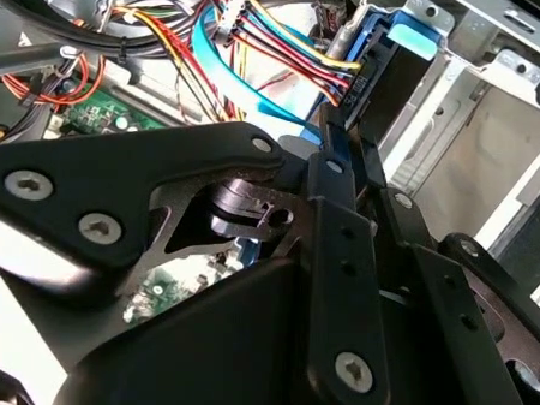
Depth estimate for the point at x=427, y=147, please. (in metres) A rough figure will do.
Approximately 0.32 metres.

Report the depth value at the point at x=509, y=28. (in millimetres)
I'd say 137 millimetres.

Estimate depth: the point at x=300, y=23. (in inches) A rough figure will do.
That's 12 inches.

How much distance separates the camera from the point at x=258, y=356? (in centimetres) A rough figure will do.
Maybe 7 centimetres.

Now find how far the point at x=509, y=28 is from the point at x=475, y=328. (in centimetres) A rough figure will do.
I get 10 centimetres.

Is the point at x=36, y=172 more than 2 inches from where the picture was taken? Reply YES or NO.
YES.

